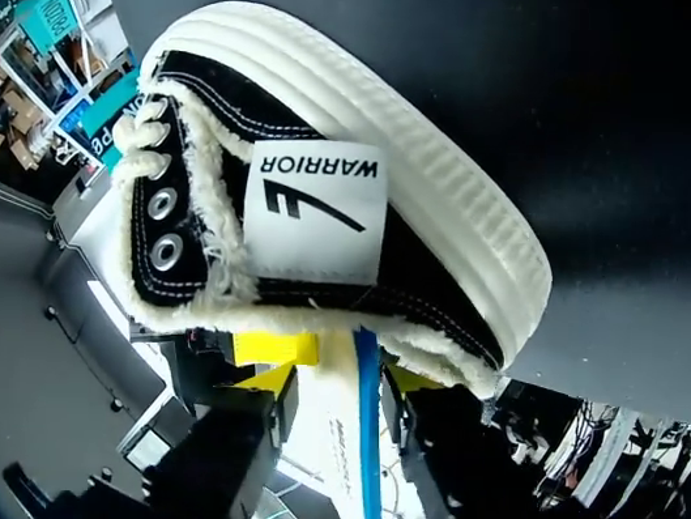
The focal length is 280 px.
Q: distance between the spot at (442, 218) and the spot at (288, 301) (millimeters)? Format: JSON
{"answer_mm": 47}
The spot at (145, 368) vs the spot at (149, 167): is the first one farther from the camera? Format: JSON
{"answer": true}
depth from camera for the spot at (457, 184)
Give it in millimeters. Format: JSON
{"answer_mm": 74}
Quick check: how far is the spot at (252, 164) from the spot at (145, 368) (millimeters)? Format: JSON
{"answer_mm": 3264}
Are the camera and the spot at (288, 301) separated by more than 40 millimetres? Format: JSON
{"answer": true}
